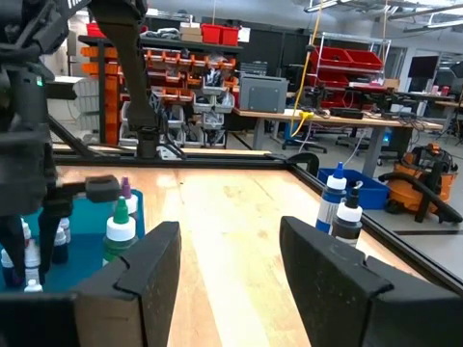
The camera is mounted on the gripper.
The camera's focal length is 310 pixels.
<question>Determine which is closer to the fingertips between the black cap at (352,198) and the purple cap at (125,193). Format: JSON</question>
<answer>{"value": "purple cap"}</answer>
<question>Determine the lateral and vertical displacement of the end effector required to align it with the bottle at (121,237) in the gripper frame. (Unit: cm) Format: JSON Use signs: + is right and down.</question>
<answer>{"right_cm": -8.5, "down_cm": 10.2}</answer>
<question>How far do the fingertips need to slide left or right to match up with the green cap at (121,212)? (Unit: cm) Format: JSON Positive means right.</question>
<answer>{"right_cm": -8.5}</answer>
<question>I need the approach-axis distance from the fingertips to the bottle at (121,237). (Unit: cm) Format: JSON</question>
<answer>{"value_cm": 15.8}</answer>
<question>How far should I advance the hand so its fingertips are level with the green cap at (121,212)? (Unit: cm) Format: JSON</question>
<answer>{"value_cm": 16.8}</answer>
